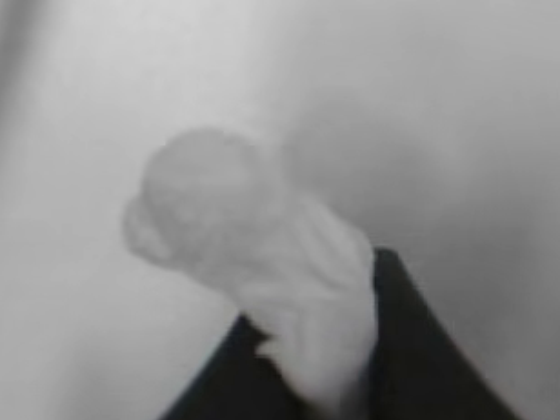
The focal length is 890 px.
Q: What's the depth of the spot at column 130, row 184 in this frame? Round it.
A: Around 16 cm
Q: What depth would a depth sensor at the camera report for the spot at column 426, row 20? Round it.
A: Around 14 cm
Q: Straight-line distance, the spot at column 70, row 275 to the spot at column 426, row 20? Round it.
A: Around 8 cm
Q: I'd like the distance from the camera to the spot at column 531, row 419. Round it.
A: Around 16 cm
Q: Find the distance between the spot at column 555, row 419 and the camera. Round it.
A: Around 16 cm
Q: What's the camera depth reading for the spot at column 277, row 362? Round it.
A: Around 9 cm
Q: Camera distance of the spot at column 544, row 195? Round it.
A: Around 15 cm
Q: How much distance separates the camera from the spot at column 70, row 275? Round it.
A: Around 16 cm
